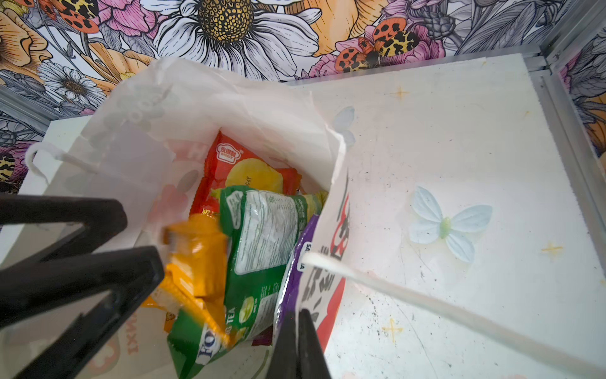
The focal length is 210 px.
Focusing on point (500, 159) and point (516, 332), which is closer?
point (516, 332)

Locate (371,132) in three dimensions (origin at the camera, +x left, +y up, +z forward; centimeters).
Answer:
(-13.4, 11.5, 38.2)

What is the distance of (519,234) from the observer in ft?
0.950

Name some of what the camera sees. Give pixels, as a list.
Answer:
- white string handle (425, 299)

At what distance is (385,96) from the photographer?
0.398 meters

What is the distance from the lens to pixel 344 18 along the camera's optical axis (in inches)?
14.27

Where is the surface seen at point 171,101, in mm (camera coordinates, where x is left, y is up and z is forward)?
(87, 64, 147)

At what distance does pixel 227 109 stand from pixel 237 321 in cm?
13.6

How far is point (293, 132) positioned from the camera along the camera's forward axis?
0.140 metres

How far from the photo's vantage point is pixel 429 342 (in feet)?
0.897

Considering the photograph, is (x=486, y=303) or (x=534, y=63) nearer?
(x=486, y=303)

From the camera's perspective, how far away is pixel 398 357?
275 mm

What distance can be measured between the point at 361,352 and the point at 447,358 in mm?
104

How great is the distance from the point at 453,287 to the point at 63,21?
2.478 feet

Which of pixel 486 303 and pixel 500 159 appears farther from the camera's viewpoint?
pixel 500 159

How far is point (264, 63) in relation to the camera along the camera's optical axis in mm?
444

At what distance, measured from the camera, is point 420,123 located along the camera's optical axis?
368mm

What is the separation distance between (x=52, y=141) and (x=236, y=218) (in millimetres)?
761
